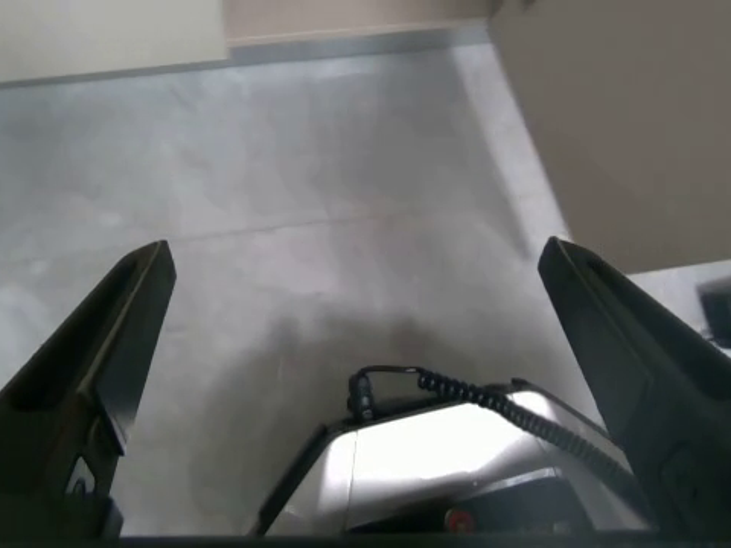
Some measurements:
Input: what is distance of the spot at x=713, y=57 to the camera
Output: Around 46.3 cm.
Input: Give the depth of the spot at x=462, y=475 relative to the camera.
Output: Looks like 52.9 cm.
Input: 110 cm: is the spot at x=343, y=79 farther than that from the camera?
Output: no
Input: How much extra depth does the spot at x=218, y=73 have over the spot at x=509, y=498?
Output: Close to 24.5 cm.
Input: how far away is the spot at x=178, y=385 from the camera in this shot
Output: About 70.4 cm.
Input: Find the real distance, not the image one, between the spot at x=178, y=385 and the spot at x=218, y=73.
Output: About 49.2 cm.
